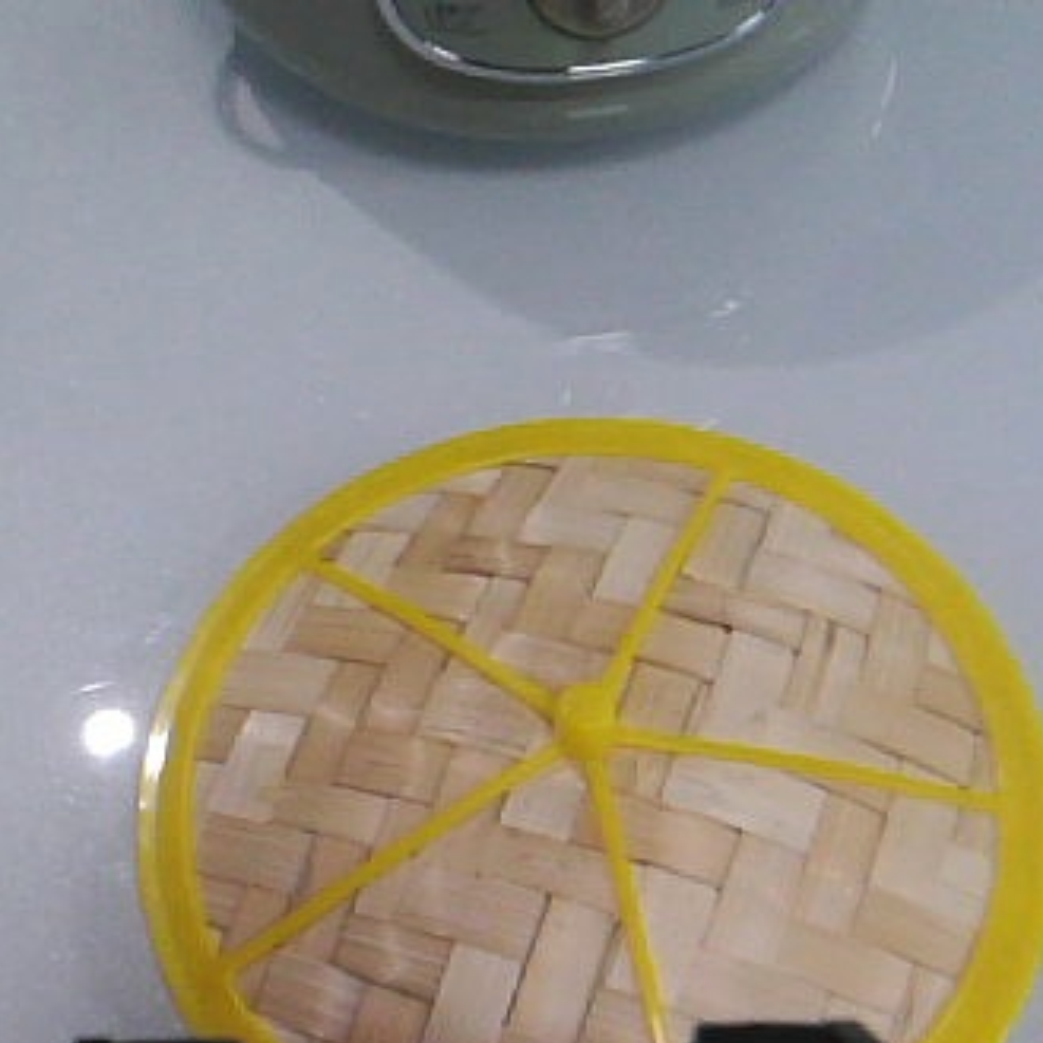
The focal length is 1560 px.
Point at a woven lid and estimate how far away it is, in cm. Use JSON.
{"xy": [594, 743], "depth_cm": 36.0}
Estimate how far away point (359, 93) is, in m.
0.486
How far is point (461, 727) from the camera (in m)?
0.370
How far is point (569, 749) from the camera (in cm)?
36.1
